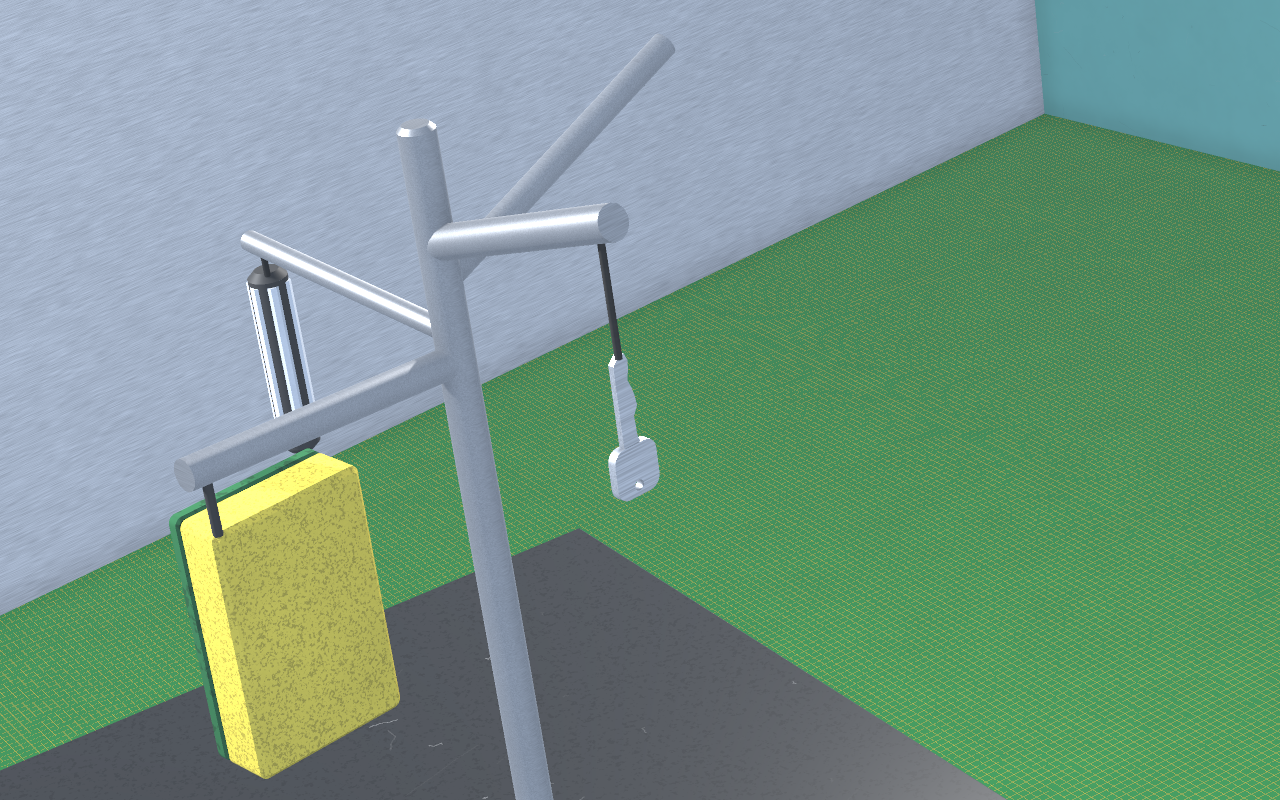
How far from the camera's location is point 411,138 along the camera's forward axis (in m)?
1.116

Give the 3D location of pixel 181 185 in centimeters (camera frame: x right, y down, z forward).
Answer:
(-52.4, -24.5, 367.2)

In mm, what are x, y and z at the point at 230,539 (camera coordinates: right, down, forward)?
(-141, 48, 1106)

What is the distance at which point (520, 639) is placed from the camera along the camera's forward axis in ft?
3.954

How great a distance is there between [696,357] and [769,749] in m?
2.508

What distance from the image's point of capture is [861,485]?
3656mm

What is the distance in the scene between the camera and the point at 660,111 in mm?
4127

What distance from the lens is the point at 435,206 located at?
112.7cm

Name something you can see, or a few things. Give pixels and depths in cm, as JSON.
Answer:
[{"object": "screwdriver", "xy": [280, 343], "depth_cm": 124.4}, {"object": "sponge", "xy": [286, 612], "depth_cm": 113.1}]

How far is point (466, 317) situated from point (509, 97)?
9.285 ft

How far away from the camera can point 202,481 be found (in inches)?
42.79

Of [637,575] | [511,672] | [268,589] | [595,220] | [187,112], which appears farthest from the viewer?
[187,112]

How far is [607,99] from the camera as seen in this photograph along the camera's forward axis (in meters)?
1.176

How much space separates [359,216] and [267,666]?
2.745 metres

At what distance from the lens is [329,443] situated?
390.6 centimetres

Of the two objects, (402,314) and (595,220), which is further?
(402,314)

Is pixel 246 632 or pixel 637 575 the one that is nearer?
pixel 246 632

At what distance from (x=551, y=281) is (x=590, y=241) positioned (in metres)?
3.017
